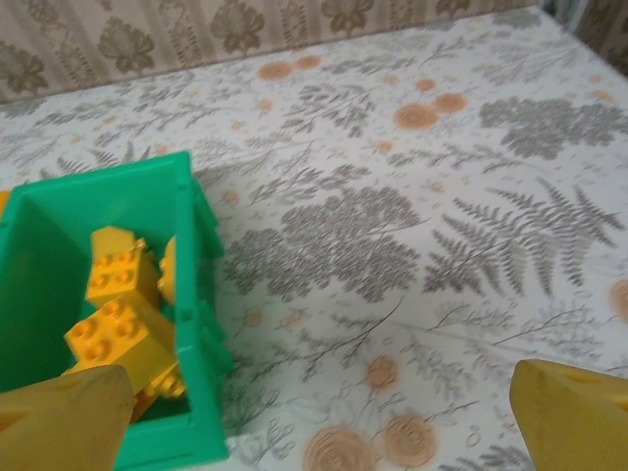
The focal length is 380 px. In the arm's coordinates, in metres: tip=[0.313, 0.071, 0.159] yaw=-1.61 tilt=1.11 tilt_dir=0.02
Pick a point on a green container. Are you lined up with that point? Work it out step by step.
Green container: pixel (153, 198)
Going straight down, the gripper lands at: (353, 464)
Offset right in the image ≈ -0.122 m
Offset up in the image ≈ 0.154 m
Image right, in the arm's axes = (cos(yaw), sin(yaw)) = (cos(-1.61), sin(-1.61)) = (-0.039, -0.999)
Image up, in the arm's axes = (-sin(yaw), cos(yaw)) = (0.999, -0.039)
Move = offset right · image right + offset up · image up = -0.122 · (-0.039, -0.999) + 0.154 · (0.999, -0.039) = (0.159, 0.116) m
Goal = tip + move = (0.313, 0.071) + (0.159, 0.116) = (0.472, 0.187) m
Distance to move = √(0.159² + 0.116²) = 0.197 m
Lined up (within 0.02 m)? 0.197 ≥ 0.02, so no
